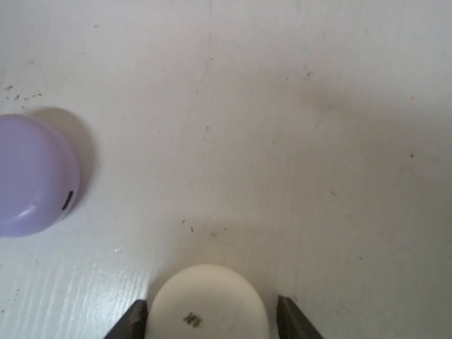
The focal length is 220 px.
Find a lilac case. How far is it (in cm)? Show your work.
Position in the image: (13, 174)
Edges: (14, 114), (14, 237)
Size in the image = 237 - 114 = 123 px
True size ≈ 4.8 cm
Depth = focal length × true size / size in the image = 220 × 4.8 / 123 = 8.6 cm
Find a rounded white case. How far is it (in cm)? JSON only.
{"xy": [207, 328], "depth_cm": 7.9}
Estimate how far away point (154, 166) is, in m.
0.10
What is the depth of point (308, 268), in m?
0.10
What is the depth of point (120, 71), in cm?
10.8
